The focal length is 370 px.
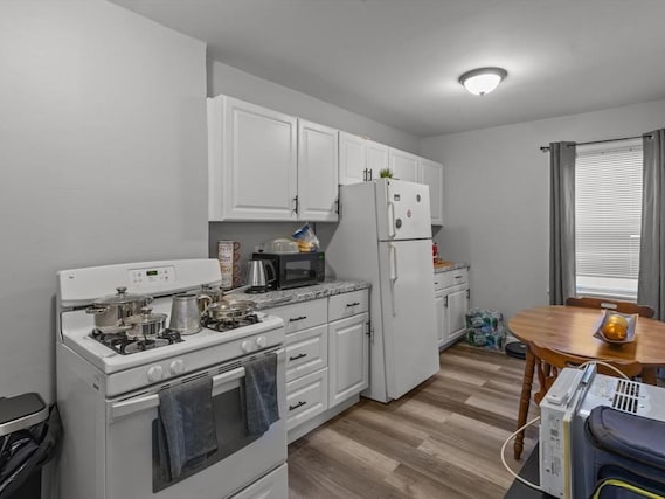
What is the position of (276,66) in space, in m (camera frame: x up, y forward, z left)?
(1.28, 2.63, 0.39)

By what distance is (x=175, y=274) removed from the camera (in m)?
2.01

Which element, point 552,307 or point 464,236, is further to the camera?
point 464,236

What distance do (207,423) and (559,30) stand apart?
273 cm

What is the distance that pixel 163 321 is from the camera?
1538 mm

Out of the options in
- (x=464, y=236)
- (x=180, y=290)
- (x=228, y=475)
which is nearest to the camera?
(x=228, y=475)

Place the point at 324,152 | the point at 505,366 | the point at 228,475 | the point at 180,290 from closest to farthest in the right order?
the point at 228,475, the point at 180,290, the point at 324,152, the point at 505,366

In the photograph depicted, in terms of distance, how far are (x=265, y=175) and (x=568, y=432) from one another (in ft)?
7.12

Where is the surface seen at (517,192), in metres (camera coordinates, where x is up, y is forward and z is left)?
(0.63, 4.07, -2.02)

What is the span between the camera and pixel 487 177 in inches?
168

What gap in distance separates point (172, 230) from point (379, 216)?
56.8 inches

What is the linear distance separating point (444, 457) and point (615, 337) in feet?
3.73

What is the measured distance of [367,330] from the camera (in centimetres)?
289

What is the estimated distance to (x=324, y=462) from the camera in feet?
7.10

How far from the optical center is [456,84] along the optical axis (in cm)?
296

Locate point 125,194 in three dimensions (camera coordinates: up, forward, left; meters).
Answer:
(0.29, 1.98, 1.08)

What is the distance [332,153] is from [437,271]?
1650 millimetres

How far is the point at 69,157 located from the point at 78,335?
0.85m

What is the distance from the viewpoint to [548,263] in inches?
153

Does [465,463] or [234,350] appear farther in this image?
[465,463]

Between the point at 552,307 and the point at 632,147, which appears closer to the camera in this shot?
the point at 552,307

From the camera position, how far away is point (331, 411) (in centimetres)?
267

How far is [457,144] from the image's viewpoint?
177 inches
